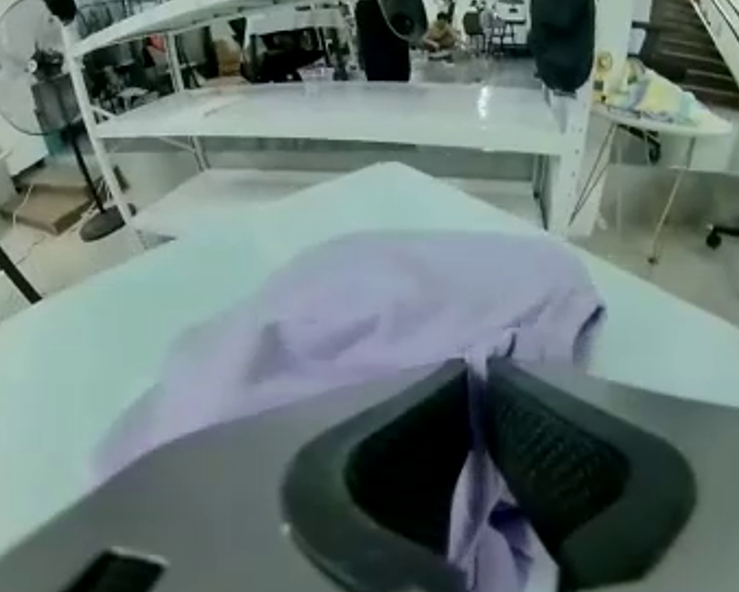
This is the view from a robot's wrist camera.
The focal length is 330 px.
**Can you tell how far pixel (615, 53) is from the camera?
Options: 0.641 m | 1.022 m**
0.641 m

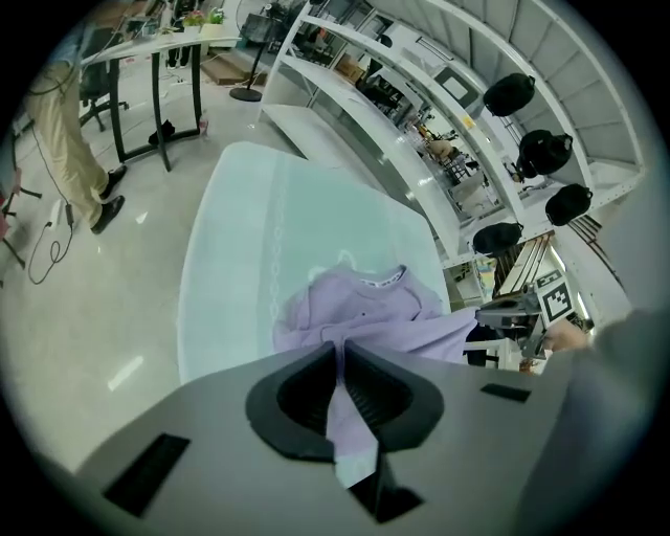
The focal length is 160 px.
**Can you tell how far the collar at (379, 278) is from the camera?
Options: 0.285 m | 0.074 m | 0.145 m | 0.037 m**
0.285 m

